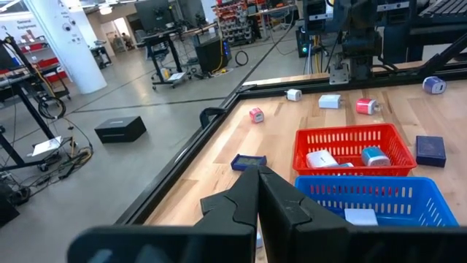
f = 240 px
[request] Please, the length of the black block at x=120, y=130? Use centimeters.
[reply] Approx. 60.5 cm.
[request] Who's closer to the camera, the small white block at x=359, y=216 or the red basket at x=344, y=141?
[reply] The small white block.
